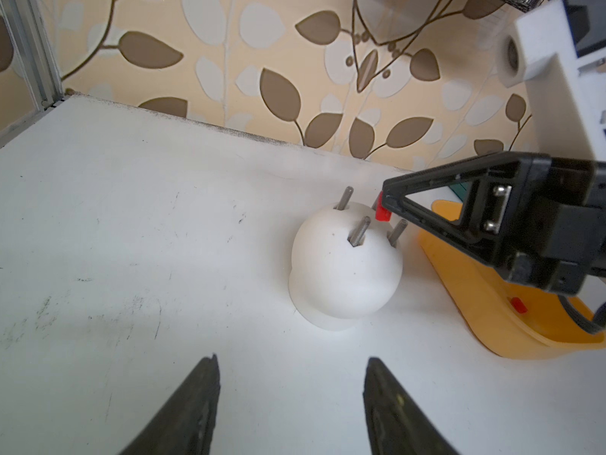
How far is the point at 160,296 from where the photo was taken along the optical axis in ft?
0.819

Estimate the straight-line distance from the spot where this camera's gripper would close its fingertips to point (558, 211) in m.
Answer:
0.157

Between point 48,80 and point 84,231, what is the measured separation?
37.4cm

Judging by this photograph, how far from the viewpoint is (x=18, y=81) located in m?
0.395

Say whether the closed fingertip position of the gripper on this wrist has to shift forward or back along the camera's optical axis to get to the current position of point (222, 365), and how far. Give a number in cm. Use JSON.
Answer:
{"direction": "forward", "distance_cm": 13.1}

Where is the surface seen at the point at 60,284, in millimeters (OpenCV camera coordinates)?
(-228, 50, 227)

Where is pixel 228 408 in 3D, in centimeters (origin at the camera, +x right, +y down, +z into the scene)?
(-6.2, 13.9, 20.7)

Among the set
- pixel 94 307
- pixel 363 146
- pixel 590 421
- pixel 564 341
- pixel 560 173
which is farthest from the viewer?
pixel 363 146

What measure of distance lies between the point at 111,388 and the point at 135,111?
467 millimetres

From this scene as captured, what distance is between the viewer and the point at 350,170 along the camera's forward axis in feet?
1.907

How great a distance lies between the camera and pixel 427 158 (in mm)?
699

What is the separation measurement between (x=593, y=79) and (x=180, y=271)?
34.5 cm

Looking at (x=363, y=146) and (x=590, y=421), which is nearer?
(x=590, y=421)

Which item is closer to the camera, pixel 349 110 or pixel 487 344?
pixel 487 344

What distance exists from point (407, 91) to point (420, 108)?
0.055 meters

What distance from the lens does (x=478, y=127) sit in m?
0.666

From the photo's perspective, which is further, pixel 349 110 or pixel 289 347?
pixel 349 110

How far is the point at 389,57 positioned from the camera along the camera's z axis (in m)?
0.530

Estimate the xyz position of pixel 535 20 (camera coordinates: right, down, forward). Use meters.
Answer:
(0.130, -0.109, 0.148)

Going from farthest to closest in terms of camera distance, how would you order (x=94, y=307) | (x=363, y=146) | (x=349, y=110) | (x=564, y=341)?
1. (x=363, y=146)
2. (x=349, y=110)
3. (x=564, y=341)
4. (x=94, y=307)

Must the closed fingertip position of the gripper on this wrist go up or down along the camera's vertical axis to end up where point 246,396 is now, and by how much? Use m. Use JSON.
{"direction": "down", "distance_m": 0.086}

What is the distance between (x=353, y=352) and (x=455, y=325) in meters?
0.168

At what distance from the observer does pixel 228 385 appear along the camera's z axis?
218mm

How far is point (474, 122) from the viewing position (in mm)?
655

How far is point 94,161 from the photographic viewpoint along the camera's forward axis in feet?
1.143

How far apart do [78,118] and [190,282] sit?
365mm

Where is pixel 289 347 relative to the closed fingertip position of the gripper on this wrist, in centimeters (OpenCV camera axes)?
(-1.0, 6.5, 16.3)
